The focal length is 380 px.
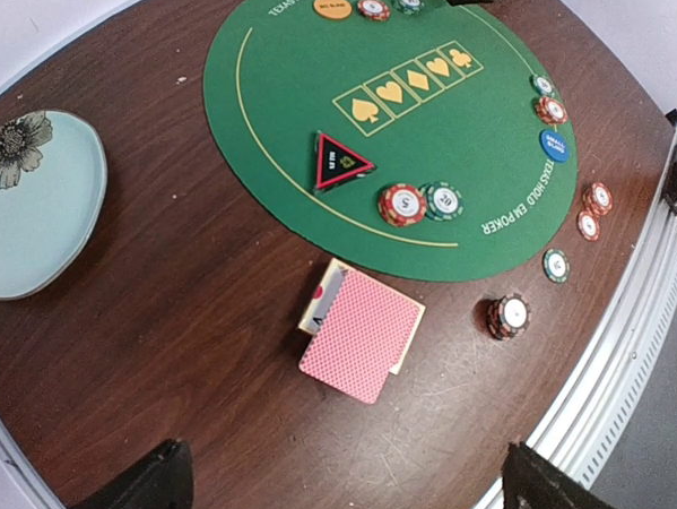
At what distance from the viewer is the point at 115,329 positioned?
28.4cm

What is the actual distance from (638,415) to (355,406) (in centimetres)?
38.5

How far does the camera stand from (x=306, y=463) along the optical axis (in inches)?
11.22

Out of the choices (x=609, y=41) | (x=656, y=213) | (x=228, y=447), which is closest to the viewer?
(x=228, y=447)

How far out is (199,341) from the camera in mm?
296

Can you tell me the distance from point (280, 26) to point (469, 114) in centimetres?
25.1

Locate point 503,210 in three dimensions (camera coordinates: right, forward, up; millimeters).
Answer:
(180, 388, 49)

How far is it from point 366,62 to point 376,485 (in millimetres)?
443

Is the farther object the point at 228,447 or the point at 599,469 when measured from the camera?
the point at 599,469

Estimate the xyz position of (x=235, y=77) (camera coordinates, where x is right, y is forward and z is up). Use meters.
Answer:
(-0.110, 0.370, 0.191)

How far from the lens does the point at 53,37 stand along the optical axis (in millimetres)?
345

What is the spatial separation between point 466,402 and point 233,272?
24.4 centimetres

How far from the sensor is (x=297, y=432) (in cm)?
29.1

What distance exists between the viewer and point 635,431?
350 millimetres

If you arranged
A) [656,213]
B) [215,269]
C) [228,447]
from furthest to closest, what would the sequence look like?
[656,213], [215,269], [228,447]

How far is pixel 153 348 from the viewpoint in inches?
11.28

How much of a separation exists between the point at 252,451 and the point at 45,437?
195 mm

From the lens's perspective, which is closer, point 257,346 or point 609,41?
point 257,346

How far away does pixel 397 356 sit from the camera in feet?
0.998

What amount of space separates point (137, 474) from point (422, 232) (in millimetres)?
326

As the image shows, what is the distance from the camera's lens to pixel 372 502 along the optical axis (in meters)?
0.284

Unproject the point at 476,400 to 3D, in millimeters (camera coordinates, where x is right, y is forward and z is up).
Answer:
(132, 327, -138)

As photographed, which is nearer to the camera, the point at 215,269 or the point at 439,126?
the point at 215,269
